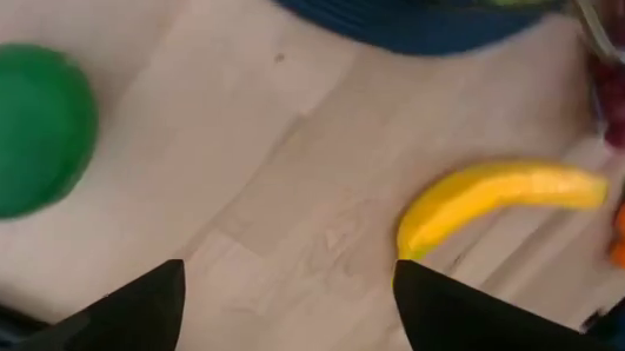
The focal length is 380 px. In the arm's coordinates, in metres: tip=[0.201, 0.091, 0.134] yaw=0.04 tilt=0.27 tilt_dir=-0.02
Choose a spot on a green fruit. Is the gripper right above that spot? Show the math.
Green fruit: pixel (6, 113)
Going straight down, the gripper lands at: (218, 163)
Offset right in the picture ≈ -0.091 m
Offset up in the picture ≈ 0.040 m
Picture right, in the arm's axes = (cos(yaw), sin(yaw)) = (cos(0.04), sin(0.04)) = (0.999, 0.040)
Picture up, in the arm's axes = (-sin(yaw), cos(yaw)) = (-0.040, 0.999)
Move = offset right · picture right + offset up · picture up = -0.091 · (0.999, 0.040) + 0.040 · (-0.040, 0.999) = (-0.093, 0.036) m
Goal = tip + move = (0.201, 0.091) + (-0.093, 0.036) = (0.108, 0.127) m
Length of the move = √((-0.093)² + 0.036²) = 0.100 m
Lined up (within 0.02 m)? 0.100 ≥ 0.02, so no
